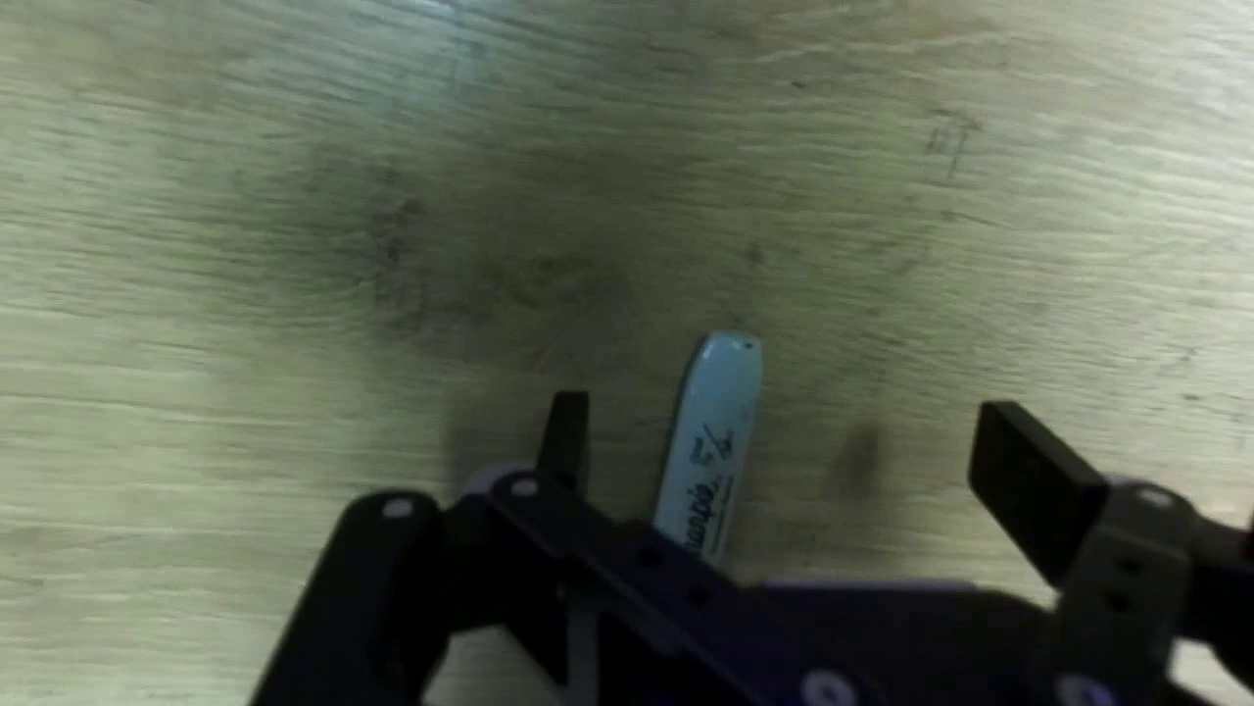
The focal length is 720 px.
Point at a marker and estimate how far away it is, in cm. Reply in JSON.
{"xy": [713, 445], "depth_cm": 19.5}
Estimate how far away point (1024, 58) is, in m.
0.18
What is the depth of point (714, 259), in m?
0.19
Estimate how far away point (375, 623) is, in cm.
8.5
